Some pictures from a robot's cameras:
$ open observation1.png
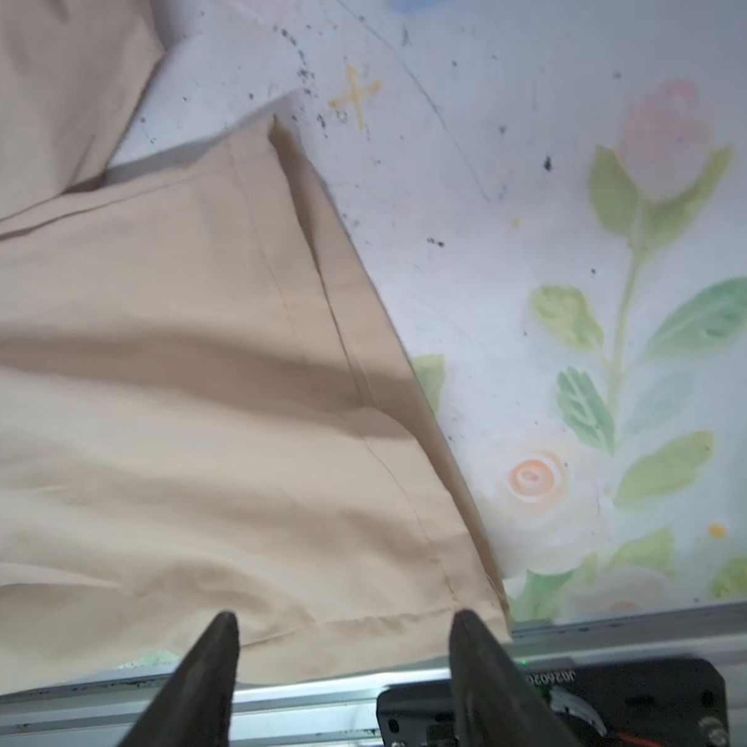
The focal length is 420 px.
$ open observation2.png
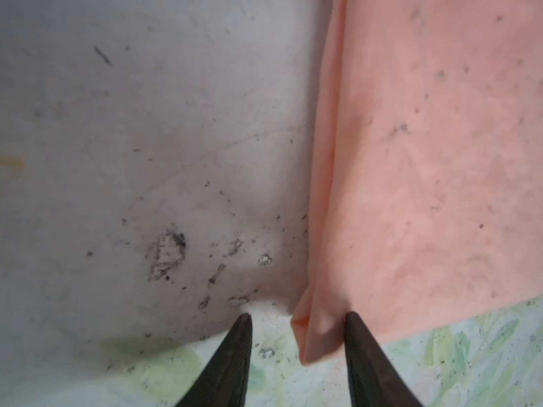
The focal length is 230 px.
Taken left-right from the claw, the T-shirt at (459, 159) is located 0.071 metres to the right.
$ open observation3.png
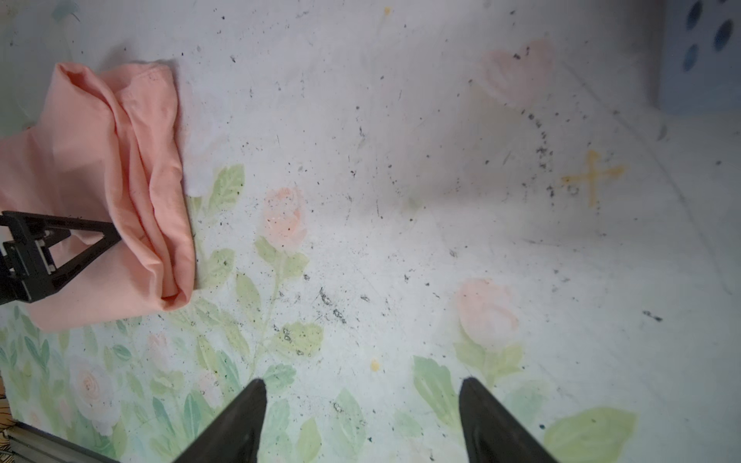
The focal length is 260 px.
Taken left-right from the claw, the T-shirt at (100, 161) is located 0.255 metres to the left.
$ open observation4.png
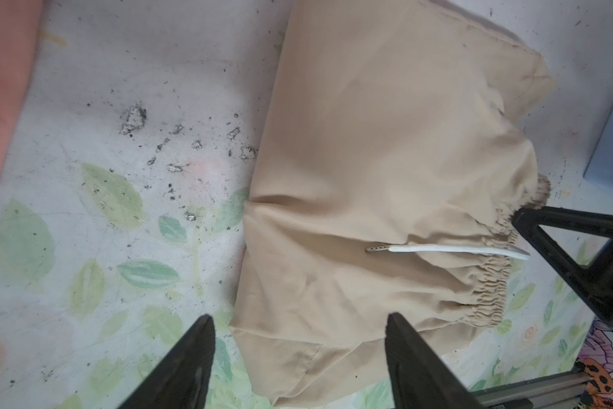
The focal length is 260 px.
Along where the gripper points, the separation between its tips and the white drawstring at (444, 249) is 0.101 metres.
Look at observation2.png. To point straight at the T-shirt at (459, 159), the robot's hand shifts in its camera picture up.
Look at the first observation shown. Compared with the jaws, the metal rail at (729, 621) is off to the right.
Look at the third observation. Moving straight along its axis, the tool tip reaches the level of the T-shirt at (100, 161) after 0.203 metres.
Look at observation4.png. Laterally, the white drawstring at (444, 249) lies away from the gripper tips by 0.115 metres to the right.
